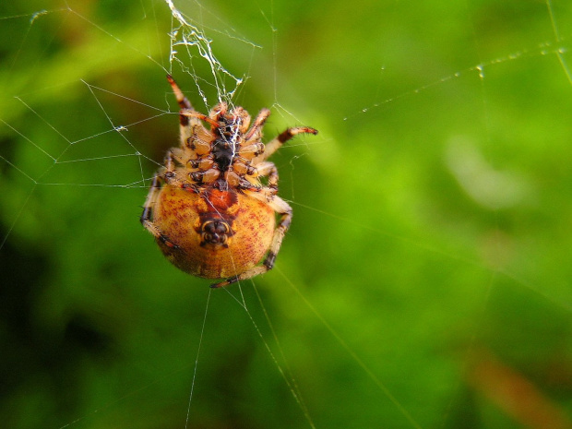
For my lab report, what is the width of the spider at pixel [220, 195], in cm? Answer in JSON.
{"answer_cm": 1.2}
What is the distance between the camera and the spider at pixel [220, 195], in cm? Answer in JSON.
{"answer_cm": 5.3}
